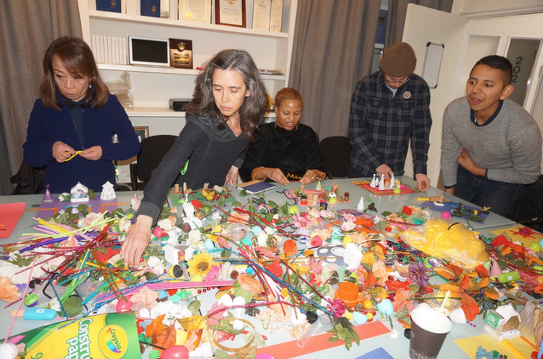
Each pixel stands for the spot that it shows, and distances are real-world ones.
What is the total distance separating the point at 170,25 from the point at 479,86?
2.59 m

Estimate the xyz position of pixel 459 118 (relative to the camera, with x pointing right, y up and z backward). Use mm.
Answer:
(1276, 411, -2318)

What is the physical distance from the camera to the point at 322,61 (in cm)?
380

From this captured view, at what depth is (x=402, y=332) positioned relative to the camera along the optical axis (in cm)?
104

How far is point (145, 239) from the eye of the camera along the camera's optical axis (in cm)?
121

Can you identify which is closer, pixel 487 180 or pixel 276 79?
pixel 487 180

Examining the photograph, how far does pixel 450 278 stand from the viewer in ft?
4.12

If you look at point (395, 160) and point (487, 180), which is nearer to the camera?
point (487, 180)

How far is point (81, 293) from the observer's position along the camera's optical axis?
1.08 m

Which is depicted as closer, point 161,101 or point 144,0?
point 144,0

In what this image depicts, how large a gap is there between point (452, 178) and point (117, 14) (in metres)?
2.97

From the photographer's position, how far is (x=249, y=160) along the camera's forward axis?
254 cm

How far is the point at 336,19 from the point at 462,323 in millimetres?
3460

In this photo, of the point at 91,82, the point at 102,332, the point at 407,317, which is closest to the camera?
the point at 102,332

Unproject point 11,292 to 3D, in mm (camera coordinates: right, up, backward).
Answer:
(-782, -340, -1028)

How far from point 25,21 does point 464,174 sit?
3.59m

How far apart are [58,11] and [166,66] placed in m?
0.92

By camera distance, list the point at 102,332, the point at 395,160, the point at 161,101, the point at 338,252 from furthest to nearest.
the point at 161,101
the point at 395,160
the point at 338,252
the point at 102,332

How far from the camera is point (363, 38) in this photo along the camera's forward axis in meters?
4.00

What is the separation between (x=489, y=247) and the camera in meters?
1.51

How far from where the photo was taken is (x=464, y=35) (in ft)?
14.1

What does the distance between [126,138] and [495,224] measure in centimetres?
227

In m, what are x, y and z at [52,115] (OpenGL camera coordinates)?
(-1.31, 0.38, -2.05)
